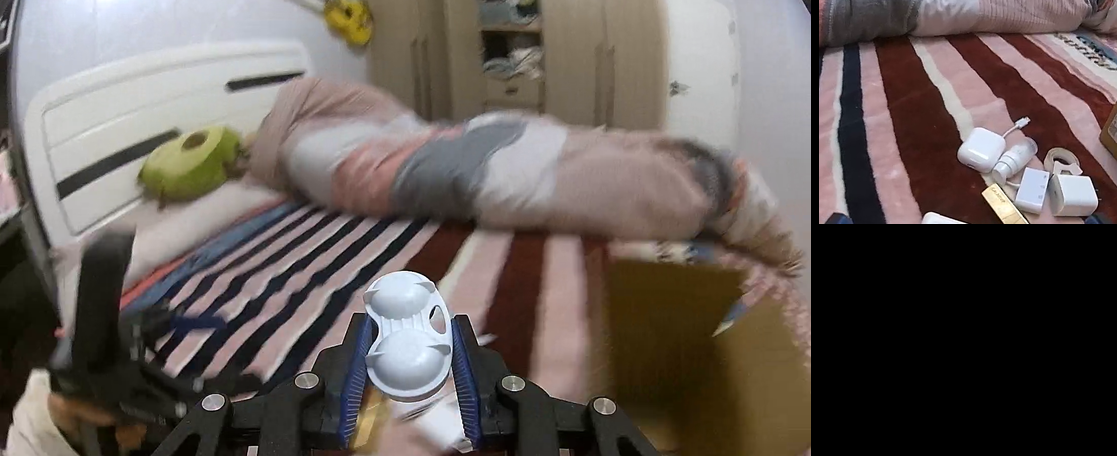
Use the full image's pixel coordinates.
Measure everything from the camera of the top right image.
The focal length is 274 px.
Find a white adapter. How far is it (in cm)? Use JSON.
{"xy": [1033, 184], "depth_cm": 27.2}
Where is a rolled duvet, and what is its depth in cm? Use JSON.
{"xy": [881, 2], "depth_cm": 45.3}
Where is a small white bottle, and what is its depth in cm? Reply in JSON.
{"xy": [1012, 163], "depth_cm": 28.3}
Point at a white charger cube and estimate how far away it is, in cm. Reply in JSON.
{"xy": [1072, 195], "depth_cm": 25.2}
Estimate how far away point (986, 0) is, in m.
0.564
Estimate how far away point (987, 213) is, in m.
0.250
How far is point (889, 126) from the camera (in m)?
0.315
